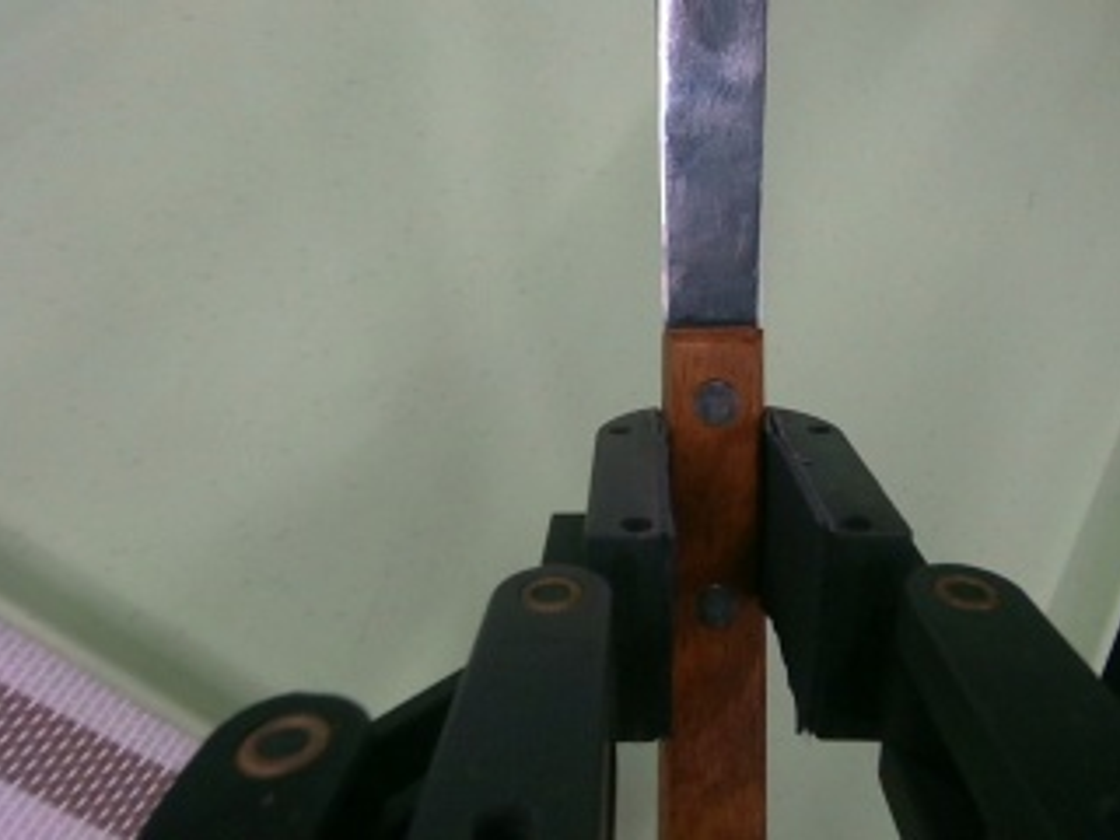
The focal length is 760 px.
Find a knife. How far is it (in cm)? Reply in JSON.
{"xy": [719, 323], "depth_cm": 9.8}
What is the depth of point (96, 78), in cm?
14.4
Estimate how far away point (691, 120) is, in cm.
9.3
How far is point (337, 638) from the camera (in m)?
0.139
